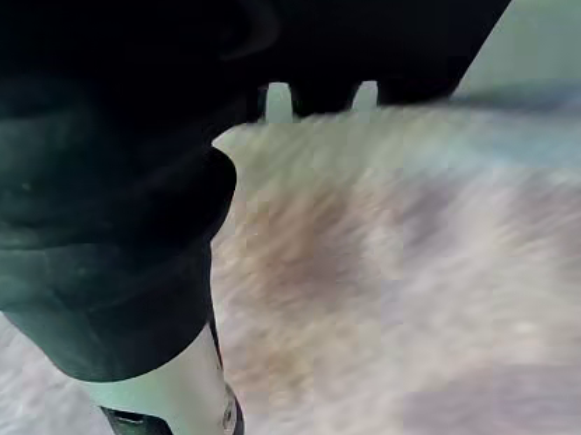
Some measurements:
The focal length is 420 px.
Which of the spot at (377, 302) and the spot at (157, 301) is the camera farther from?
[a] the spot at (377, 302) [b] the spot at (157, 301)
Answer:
a
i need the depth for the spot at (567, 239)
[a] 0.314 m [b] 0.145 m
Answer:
b
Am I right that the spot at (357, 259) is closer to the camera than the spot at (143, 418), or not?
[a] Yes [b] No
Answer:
b
